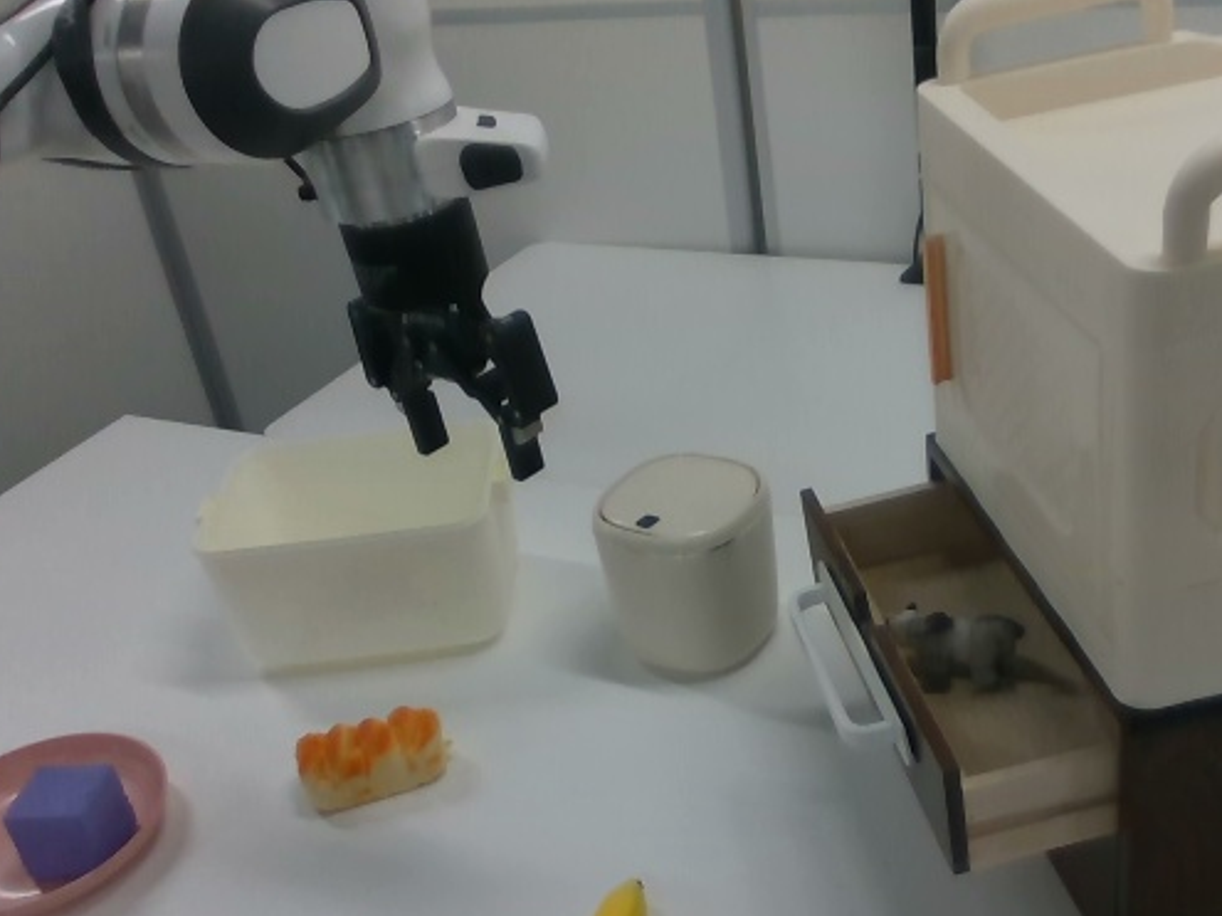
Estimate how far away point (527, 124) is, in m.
0.824
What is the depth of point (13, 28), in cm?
73.1
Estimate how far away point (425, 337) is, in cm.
88.1
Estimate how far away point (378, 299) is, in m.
0.846
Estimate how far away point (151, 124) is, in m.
0.716
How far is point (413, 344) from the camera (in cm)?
88.6
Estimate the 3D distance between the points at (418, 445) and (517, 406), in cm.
12.3
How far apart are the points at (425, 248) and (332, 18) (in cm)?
14.0
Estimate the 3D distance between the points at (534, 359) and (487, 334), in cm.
3.2
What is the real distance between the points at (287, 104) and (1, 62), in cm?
14.3
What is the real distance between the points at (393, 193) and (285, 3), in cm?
12.5
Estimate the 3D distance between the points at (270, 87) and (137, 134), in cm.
8.0
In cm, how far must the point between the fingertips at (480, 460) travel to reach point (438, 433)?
4.5
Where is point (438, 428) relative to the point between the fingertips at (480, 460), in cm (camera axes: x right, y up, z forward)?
-3.1, 2.3, 2.5
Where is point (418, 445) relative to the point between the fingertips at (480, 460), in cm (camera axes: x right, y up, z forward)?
-4.2, 1.1, 1.8
